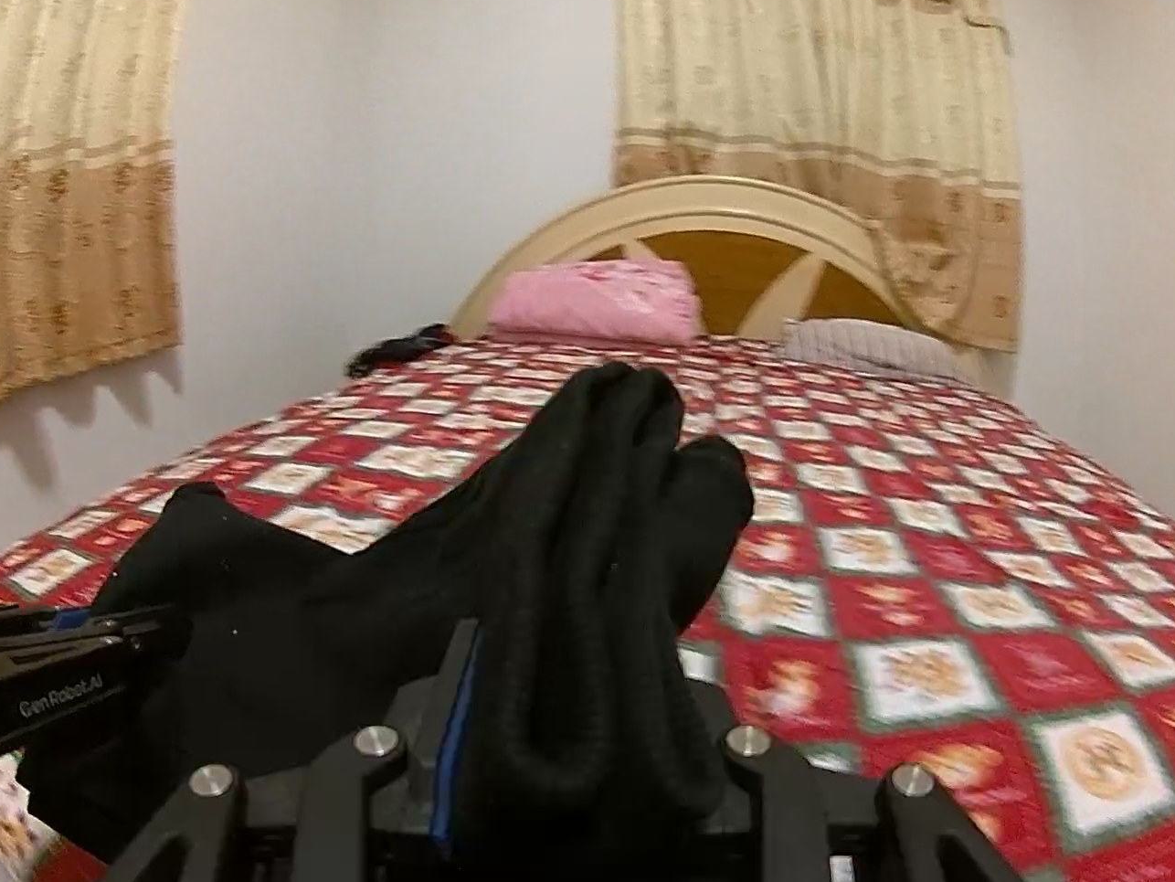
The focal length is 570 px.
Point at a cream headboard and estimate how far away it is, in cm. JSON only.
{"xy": [758, 247], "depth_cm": 150.1}
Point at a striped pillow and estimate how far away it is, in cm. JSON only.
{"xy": [860, 345], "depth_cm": 129.3}
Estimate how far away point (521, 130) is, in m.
1.566
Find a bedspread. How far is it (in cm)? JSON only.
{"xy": [941, 589], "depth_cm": 34.7}
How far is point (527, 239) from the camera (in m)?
1.662
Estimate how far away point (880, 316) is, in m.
1.452
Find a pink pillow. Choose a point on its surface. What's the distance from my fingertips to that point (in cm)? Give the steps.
Where the fingertips would meet: at (562, 651), depth ≈ 12.9 cm
Pink pillow: at (597, 300), depth ≈ 136.9 cm
Ahead = object depth − fingertip depth = 136.9 − 12.9 = 124.0 cm
Right of the fingertips ≈ 9.9 cm
Down from the fingertips ≈ -53.0 cm
Distance = √(ahead² + right² + down²) = √(124.0² + 9.9² + (-53.0)²) = 135.2 cm
